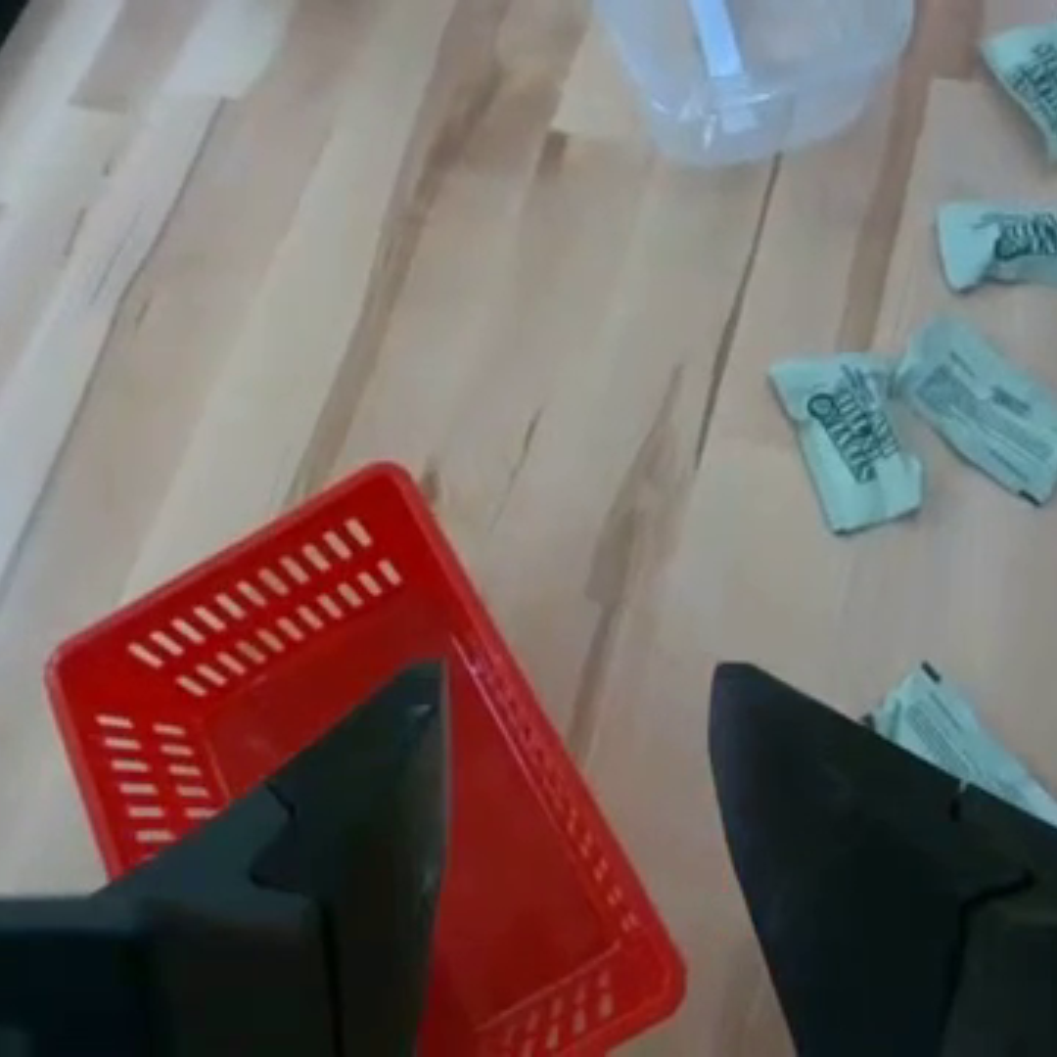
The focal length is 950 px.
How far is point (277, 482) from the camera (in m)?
0.329
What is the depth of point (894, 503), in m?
0.283
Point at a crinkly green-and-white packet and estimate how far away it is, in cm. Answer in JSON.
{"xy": [1011, 245], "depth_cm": 30.3}
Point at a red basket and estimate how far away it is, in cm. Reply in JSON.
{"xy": [204, 685], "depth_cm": 29.3}
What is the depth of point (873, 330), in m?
0.307
